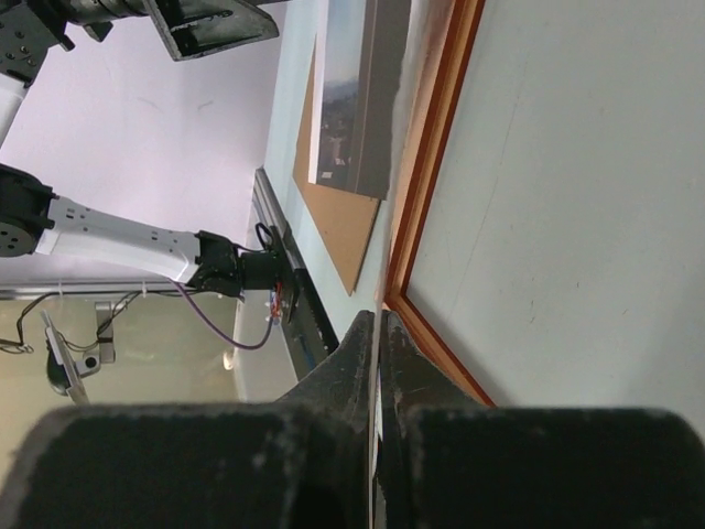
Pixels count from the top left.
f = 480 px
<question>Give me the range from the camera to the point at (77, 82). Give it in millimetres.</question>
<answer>The point at (77, 82) lies at roughly 826mm from the camera.</answer>
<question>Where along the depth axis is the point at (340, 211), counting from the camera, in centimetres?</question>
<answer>From where the picture was taken, the point at (340, 211) is about 56.7cm away.</answer>
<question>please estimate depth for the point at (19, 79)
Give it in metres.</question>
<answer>Seen from the camera, the point at (19, 79) lies at a depth of 0.452m.</answer>
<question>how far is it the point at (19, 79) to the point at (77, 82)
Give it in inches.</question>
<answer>The straight-line distance between the point at (19, 79) and the point at (77, 82) is 16.9in.</answer>
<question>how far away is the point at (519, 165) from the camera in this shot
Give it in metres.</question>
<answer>The distance between the lens and the point at (519, 165) is 0.291m.</answer>
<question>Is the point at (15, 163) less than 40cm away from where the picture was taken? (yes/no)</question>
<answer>No</answer>
